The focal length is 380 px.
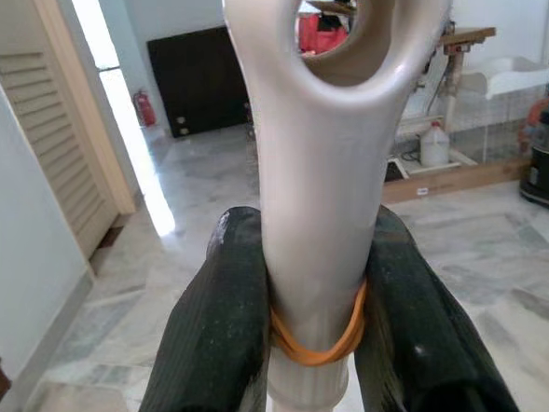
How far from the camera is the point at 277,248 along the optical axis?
6.8 centimetres

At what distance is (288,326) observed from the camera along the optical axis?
75 mm

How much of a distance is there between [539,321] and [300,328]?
4.085 feet

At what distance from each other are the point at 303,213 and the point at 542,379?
1.140 m

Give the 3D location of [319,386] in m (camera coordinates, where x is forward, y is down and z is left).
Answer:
(0.093, 0.044, -0.011)

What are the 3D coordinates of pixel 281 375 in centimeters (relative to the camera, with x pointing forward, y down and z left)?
(8.9, 3.9, -0.2)

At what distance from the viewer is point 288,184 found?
0.061 m

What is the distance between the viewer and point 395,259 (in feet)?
0.230

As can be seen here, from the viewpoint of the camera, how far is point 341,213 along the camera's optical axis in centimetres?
6.1

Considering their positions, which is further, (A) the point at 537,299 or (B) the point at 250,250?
(A) the point at 537,299

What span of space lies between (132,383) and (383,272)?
1.232m

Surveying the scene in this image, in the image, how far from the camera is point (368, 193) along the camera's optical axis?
6.2cm

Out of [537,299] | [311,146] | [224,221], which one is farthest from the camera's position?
[537,299]

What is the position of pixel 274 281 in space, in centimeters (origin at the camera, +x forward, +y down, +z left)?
(7.2, 1.4, 0.0)

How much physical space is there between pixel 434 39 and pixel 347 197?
0.031 meters

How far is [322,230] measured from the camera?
0.205ft

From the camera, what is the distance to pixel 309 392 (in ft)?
0.309

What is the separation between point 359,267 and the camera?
0.069m

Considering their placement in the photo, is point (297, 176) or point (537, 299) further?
point (537, 299)

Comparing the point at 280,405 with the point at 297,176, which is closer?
the point at 297,176

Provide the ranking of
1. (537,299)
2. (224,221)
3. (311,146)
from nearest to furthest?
(311,146), (224,221), (537,299)

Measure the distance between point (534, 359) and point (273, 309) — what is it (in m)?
1.156
